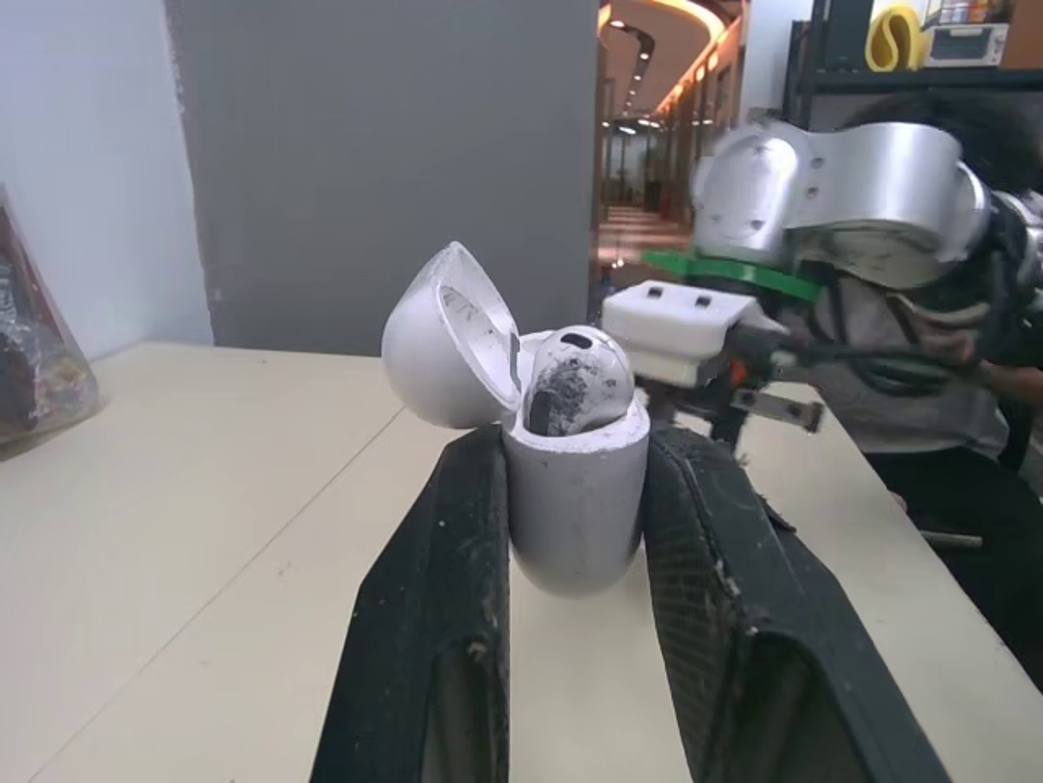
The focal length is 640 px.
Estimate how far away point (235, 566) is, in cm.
35.7
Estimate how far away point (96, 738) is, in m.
0.25
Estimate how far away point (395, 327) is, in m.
0.09
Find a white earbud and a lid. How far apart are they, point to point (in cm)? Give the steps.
White earbud: pixel (580, 390), depth ≈ 8.3 cm
Lid: pixel (450, 333), depth ≈ 8.3 cm
Gap across the image ≈ 1.8 cm
Depth gap = 8.3 − 8.3 = 0.0 cm
Straight-line distance = √(gap across the image² + depth gap²) = √(1.8² + 0.0²) = 1.8 cm
